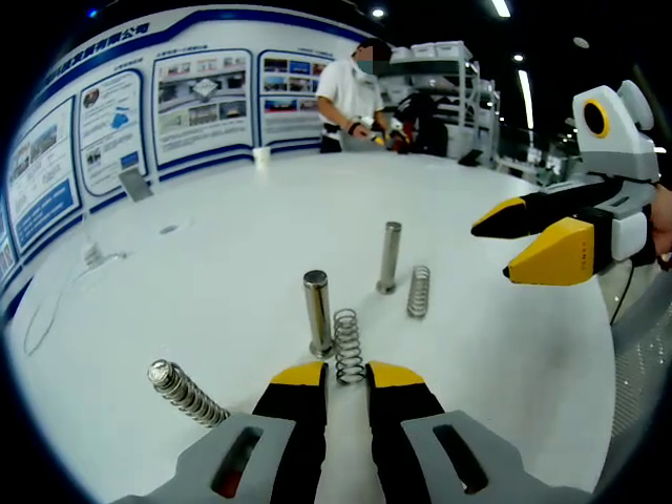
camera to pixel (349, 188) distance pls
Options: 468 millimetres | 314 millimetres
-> 468 millimetres
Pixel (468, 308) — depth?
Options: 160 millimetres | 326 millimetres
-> 160 millimetres
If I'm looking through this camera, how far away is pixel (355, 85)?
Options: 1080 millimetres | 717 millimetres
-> 1080 millimetres
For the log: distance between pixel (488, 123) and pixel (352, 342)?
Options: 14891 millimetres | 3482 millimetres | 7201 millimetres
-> 3482 millimetres
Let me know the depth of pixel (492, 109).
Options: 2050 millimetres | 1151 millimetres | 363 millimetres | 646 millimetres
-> 2050 millimetres
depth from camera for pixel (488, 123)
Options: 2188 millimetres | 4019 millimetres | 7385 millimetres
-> 2188 millimetres
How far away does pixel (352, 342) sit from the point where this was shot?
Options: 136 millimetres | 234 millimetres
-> 136 millimetres
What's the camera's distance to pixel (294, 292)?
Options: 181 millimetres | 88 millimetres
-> 181 millimetres
